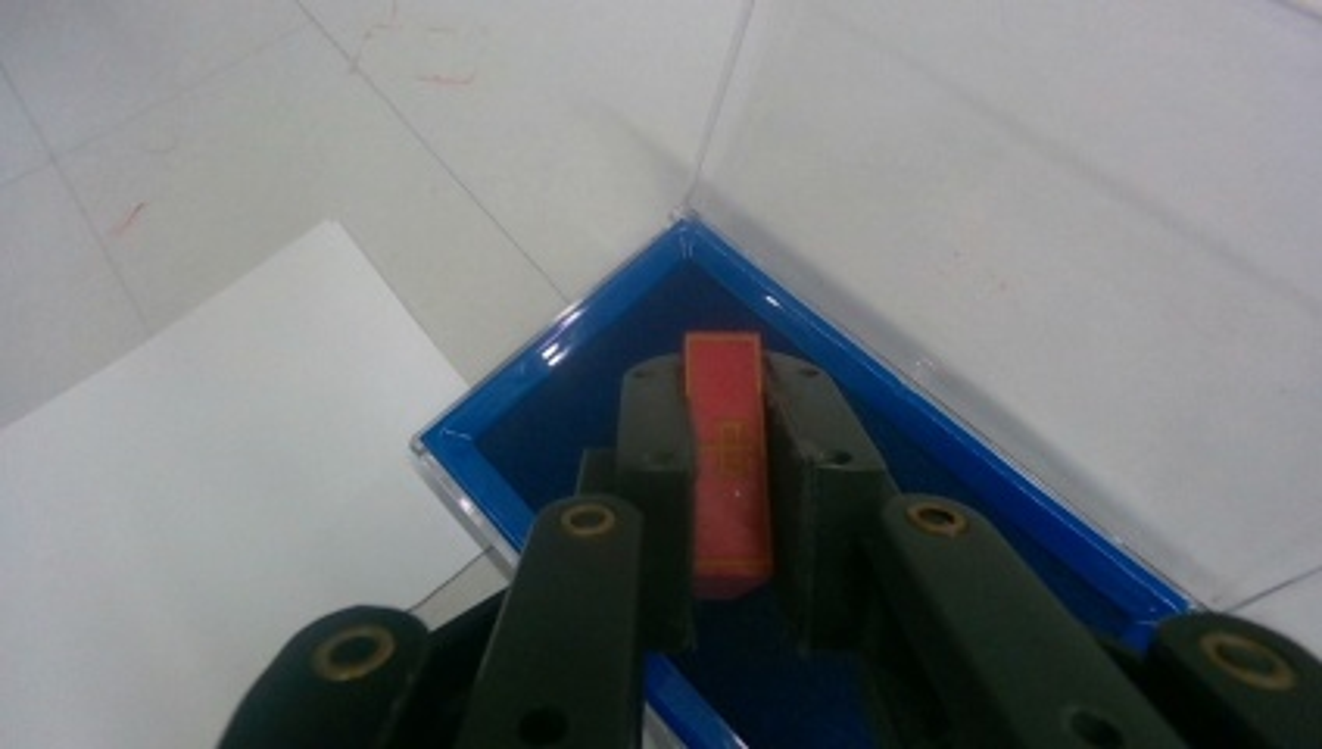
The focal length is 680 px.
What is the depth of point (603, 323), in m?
0.156
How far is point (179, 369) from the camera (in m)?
0.176
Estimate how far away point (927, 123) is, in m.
0.195
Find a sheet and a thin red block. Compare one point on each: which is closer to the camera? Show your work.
Sheet: pixel (201, 500), depth ≈ 16.0 cm
Thin red block: pixel (724, 447), depth ≈ 9.2 cm
Comparison: 9.2 < 16.0
Closer: thin red block
